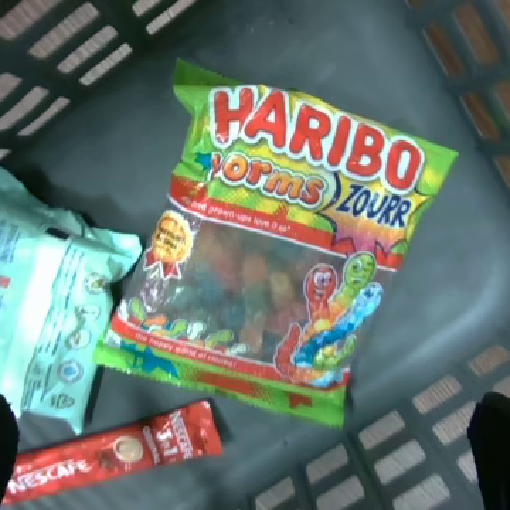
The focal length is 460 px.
> Suppose each object is pasted where the other one was. Is the red packet at 170,438 now to the left or right of the pale mint packet at 44,262?
left
> Suppose the camera faces due south. Is the pale mint packet at 44,262 on the east or west side of the red packet at 170,438?
east
> If you scatter-plot the objects' pixel coordinates on matplotlib's default y-up axes without inverting them, which of the pale mint packet at 44,262 or the red packet at 170,438 is plotted lower?
the pale mint packet
